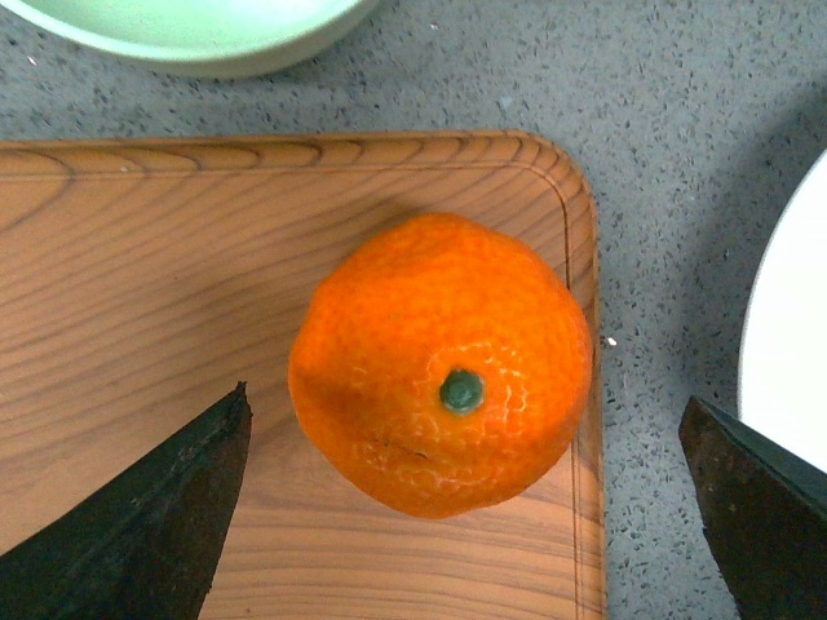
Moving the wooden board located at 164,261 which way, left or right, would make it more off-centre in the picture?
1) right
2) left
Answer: 2) left
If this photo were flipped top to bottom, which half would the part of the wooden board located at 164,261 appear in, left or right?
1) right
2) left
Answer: 2) left
